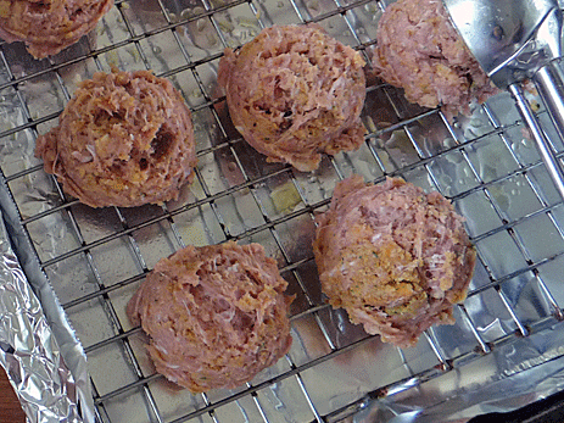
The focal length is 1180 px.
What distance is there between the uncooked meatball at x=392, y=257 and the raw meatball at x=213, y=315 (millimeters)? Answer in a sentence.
The straight-line distance between the uncooked meatball at x=392, y=257 and the raw meatball at x=213, y=315 is 50 mm.
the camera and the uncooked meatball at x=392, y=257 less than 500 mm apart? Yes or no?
Yes
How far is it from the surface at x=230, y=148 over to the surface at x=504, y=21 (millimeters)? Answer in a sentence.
The surface at x=230, y=148 and the surface at x=504, y=21 are 83 mm apart.
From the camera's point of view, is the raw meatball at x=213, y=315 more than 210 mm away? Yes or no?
Yes
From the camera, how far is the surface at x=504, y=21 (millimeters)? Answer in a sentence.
The distance from the camera to the surface at x=504, y=21 is 319 mm.
